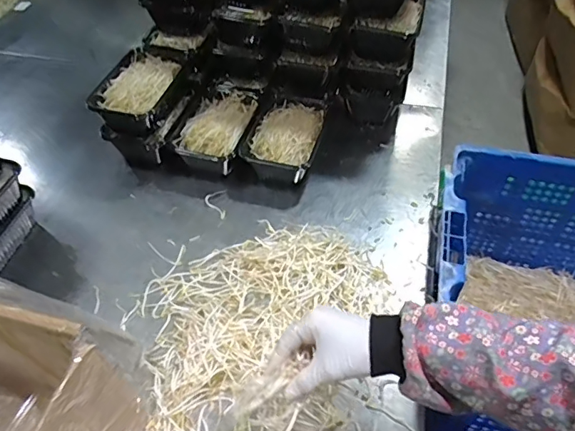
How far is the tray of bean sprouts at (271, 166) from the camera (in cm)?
84.5
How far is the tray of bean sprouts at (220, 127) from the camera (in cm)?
86.8
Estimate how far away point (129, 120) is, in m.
0.80
